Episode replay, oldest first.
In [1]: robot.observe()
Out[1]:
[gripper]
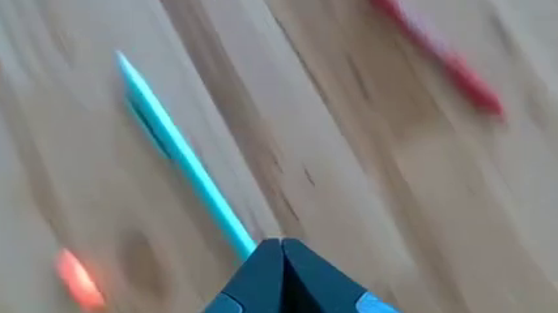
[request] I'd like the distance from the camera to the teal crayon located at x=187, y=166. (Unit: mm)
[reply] It's about 188 millimetres away.
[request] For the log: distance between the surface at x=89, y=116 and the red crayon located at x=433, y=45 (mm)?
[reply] Around 160 millimetres.
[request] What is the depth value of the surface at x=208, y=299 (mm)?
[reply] Looks like 180 millimetres.
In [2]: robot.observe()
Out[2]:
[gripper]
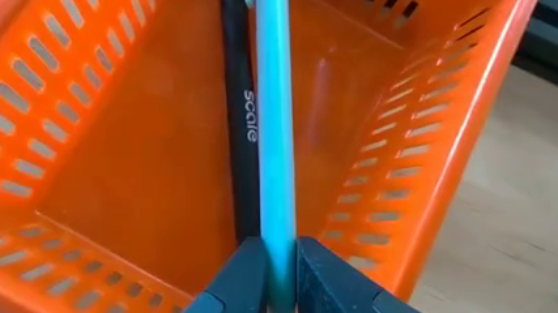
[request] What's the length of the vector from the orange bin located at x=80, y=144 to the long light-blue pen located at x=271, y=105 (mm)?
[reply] About 86 millimetres apart.
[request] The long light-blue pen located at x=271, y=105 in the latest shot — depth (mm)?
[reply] It's roughly 96 millimetres from the lens.
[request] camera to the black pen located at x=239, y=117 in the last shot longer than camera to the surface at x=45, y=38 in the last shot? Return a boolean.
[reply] True
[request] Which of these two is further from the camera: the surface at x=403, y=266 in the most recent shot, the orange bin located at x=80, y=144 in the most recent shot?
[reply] The orange bin located at x=80, y=144 in the most recent shot is the farther one.
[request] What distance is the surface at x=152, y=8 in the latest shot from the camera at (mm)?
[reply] It's roughly 156 millimetres from the lens.
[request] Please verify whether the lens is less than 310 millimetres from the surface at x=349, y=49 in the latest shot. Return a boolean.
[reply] True
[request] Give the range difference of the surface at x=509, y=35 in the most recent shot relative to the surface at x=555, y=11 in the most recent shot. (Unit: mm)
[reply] Close to -60 millimetres.
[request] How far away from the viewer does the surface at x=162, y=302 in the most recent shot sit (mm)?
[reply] I'd estimate 134 millimetres.
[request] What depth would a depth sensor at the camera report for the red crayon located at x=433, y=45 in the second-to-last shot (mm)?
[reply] Estimated at 196 millimetres.
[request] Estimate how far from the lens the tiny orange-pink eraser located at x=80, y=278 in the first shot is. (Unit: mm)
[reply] Somewhere near 182 millimetres.
